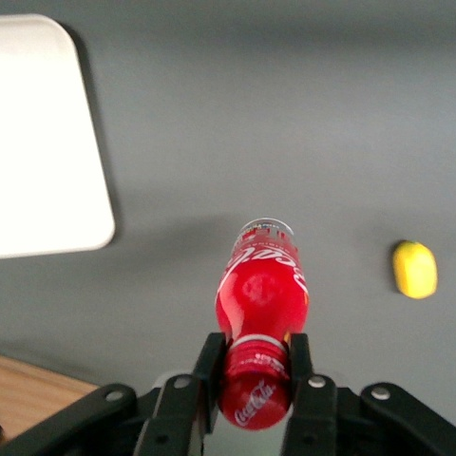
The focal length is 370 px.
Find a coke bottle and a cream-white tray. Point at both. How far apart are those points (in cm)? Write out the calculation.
Coke bottle: pixel (260, 294), depth ~ 17.4 cm
Cream-white tray: pixel (27, 142), depth ~ 42.6 cm
Gap in the image plane ~ 31.4 cm
Depth gap = 42.6 - 17.4 = 25.2 cm
Straight-line distance = sqrt(gap in the image plane**2 + depth gap**2) = sqrt(31.4**2 + 25.2**2) = 40.3 cm
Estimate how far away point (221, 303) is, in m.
0.182
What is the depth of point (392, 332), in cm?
54.9
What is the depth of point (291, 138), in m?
0.450
